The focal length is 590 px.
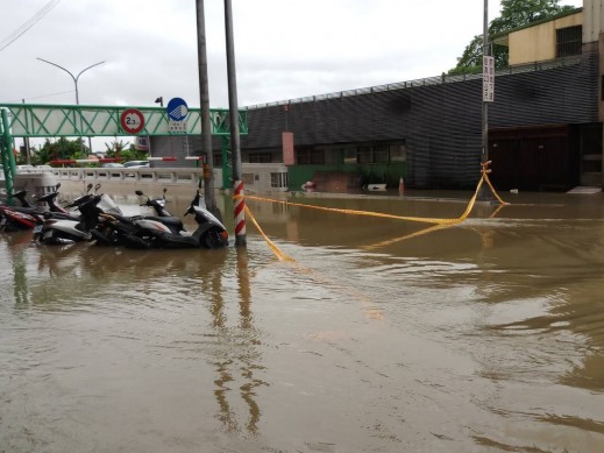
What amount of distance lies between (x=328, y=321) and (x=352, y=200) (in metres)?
15.6

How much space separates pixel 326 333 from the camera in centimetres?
579

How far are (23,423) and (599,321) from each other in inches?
206

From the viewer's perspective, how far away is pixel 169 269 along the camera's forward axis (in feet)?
30.7

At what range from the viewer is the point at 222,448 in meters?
3.63

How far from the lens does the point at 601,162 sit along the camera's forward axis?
71.5 feet

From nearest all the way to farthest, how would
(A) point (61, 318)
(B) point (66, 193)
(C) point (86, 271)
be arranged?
1. (A) point (61, 318)
2. (C) point (86, 271)
3. (B) point (66, 193)

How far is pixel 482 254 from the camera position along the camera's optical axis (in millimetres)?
9791

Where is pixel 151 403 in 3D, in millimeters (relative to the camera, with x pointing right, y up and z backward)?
(-1085, -1279, -4295)

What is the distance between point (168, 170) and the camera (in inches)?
1213

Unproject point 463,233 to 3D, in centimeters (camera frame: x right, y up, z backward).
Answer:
(340, -15, -1228)

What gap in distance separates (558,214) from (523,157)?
9.10 metres

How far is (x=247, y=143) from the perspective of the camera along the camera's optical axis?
36.6 metres

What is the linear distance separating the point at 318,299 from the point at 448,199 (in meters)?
14.4

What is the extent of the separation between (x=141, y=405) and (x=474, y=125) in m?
23.1

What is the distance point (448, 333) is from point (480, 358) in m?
0.70

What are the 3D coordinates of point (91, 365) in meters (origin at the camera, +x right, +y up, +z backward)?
(-1.81, -1.19, -5.14)

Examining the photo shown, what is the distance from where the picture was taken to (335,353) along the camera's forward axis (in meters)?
5.22

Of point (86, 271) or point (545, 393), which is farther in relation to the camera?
point (86, 271)

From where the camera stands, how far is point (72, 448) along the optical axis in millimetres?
3685

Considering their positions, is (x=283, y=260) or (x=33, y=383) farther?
(x=283, y=260)

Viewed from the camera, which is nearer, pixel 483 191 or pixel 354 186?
pixel 483 191

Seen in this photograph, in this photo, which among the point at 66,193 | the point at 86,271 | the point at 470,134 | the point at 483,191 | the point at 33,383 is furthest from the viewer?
the point at 66,193
